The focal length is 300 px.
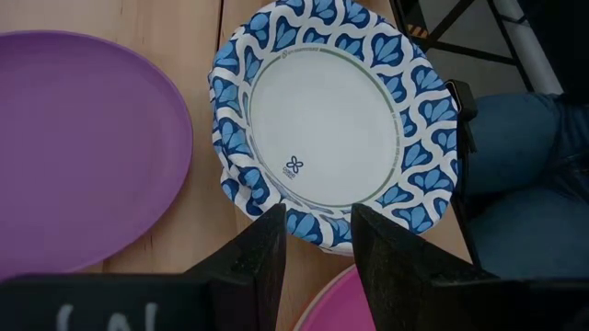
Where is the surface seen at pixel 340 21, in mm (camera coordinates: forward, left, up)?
(228, -34, 114)

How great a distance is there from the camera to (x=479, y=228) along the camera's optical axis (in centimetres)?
54.1

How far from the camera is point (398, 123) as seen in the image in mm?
254

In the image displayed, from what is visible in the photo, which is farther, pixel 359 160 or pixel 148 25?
pixel 148 25

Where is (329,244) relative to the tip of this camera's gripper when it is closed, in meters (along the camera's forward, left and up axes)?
(0.060, -0.008, -0.024)

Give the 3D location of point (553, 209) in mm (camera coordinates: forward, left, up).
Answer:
(540, -471, -74)

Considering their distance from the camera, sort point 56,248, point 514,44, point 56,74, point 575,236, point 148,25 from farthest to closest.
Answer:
point 514,44, point 575,236, point 148,25, point 56,74, point 56,248

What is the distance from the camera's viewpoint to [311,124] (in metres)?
0.232

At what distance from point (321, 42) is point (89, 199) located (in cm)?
21.8

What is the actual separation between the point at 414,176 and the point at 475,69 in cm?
225.7

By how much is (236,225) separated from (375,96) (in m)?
0.164

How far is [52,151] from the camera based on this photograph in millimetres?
231

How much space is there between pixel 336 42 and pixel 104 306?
0.242m

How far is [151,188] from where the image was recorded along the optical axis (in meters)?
0.245

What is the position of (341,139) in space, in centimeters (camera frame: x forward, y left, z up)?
(23.9, -3.6, 2.4)

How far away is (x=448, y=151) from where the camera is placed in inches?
8.78

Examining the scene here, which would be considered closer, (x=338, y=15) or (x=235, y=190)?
(x=235, y=190)

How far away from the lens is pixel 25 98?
23.7cm

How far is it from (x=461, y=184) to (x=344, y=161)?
196 mm

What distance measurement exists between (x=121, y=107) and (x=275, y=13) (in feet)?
0.526

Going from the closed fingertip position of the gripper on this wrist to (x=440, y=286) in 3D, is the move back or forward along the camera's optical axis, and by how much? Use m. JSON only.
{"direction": "back", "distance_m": 0.055}

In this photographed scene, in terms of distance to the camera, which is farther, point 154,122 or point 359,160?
point 154,122

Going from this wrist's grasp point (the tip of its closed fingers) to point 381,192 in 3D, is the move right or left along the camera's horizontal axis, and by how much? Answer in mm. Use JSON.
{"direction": "right", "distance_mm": 55}

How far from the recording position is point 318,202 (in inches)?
8.41

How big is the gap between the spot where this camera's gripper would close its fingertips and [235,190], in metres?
0.080

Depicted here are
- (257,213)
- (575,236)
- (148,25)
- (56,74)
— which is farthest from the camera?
(575,236)

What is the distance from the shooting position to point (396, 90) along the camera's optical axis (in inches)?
9.90
